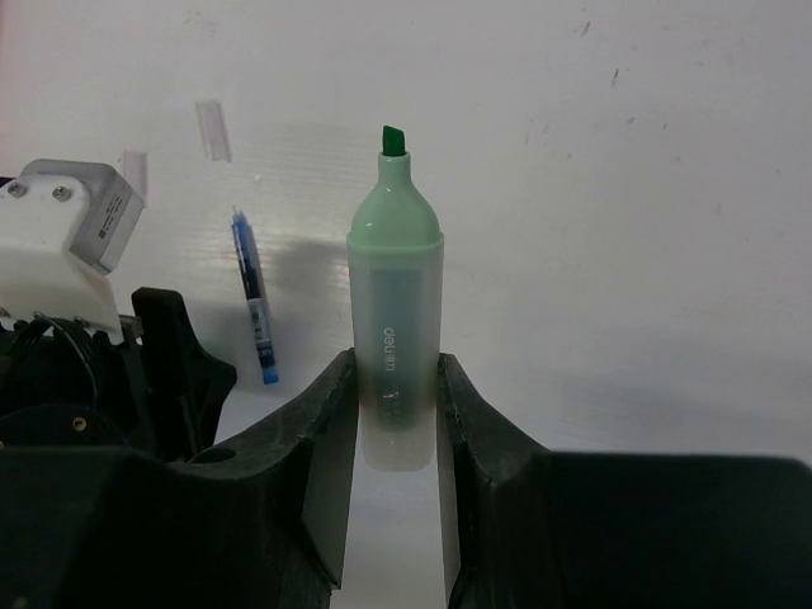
Question: I'm wondering whether the green marker @ <396, 237> is less wide than 2 in.
Answer: yes

Question: Camera-wise, the green marker @ <396, 237> or the blue pen @ <244, 235>, which is closer?
Answer: It's the green marker.

Question: Tell me the distance between the green marker @ <396, 237> and the blue pen @ <244, 235>.
Answer: They're about 10.0 in apart.

